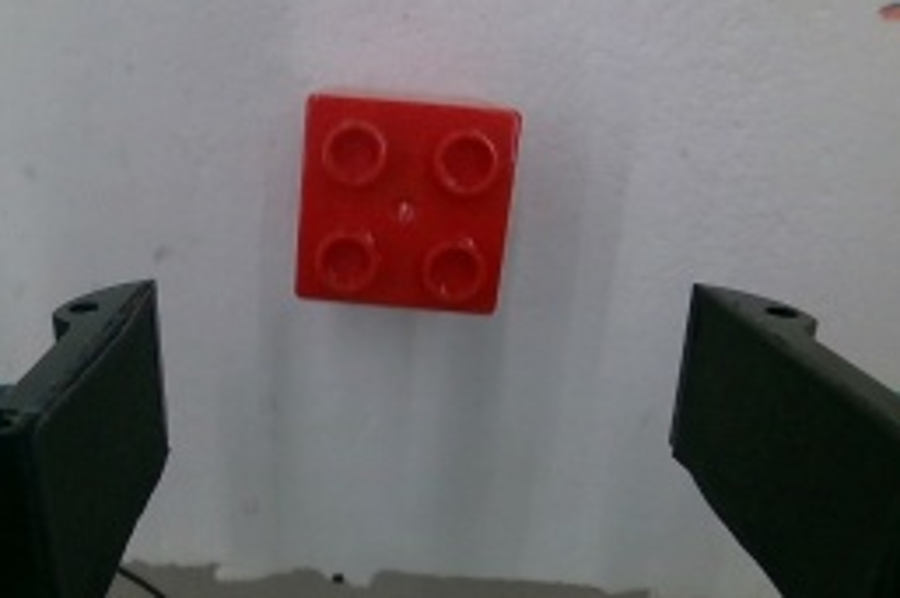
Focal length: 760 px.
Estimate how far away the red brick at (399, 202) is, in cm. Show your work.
Physical size ≈ 3.0 cm
Opposite edges: (303, 195), (509, 212)
Size in the image = √((509 - 303)² + (212 - 195)²) = 207 px
Depth = focal length · physical size / size in the image = 760 · 3.0 / 207 = 11.0 cm
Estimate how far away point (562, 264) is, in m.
0.15
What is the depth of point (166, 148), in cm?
14.9
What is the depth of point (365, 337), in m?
0.16
